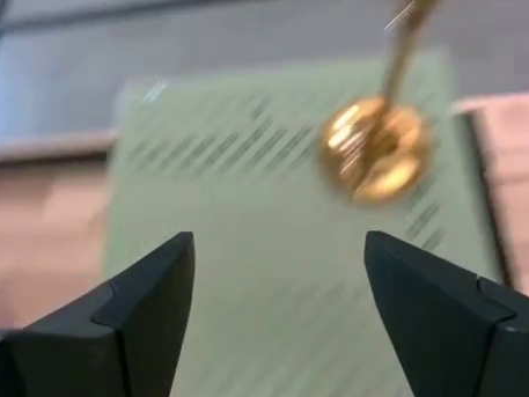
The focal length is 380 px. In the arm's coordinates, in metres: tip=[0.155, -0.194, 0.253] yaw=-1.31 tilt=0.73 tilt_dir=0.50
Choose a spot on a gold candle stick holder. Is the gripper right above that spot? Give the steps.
Gold candle stick holder: at (376, 153)
Where the gripper would land: (313, 287)
Error right in the image ≈ 0.042 m
Error up in the image ≈ 0.076 m
Image right, in the arm's axes = (cos(yaw), sin(yaw)) = (cos(-1.31), sin(-1.31)) = (0.258, -0.966)
Image up, in the arm's axes = (-sin(yaw), cos(yaw)) = (0.966, 0.258)
Move = error right * image right + error up * image up = 0.042 * (0.258, -0.966) + 0.076 * (0.966, 0.258) = (0.084, -0.021) m
Goal = tip + move = (0.155, -0.194) + (0.084, -0.021) = (0.239, -0.215) m
Length of the move = sqrt(0.084^2 + (-0.021)^2) = 0.087 m
Lined up (within 0.02 m)? 0.087 >= 0.02, so no
